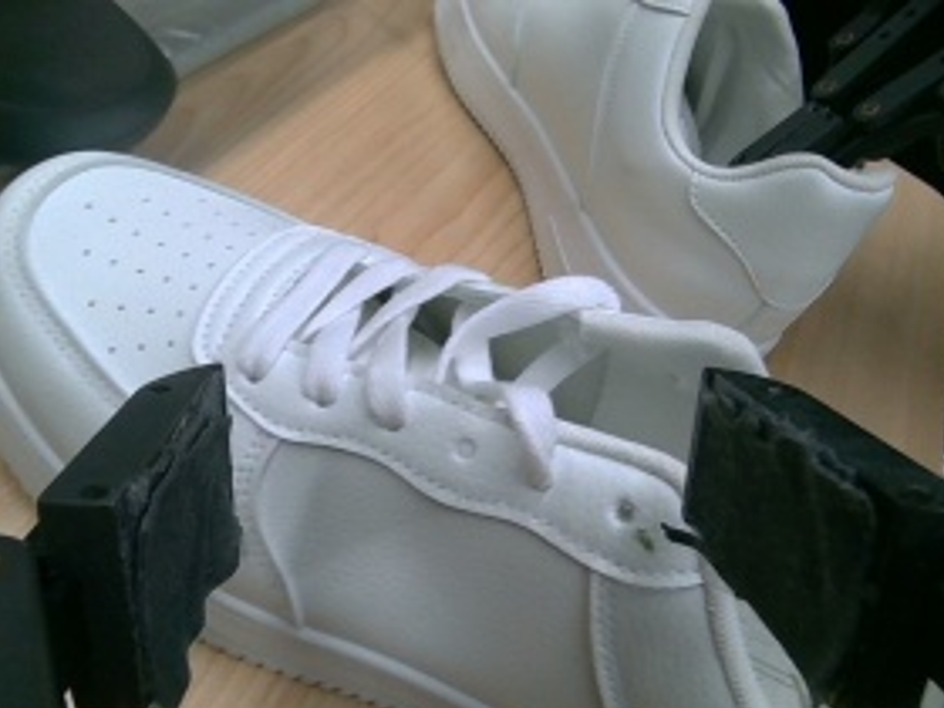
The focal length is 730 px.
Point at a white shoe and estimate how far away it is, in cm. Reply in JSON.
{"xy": [463, 581], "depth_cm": 15.1}
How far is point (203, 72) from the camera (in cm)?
31.2
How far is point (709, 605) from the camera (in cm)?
13.4
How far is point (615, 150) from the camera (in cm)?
26.7
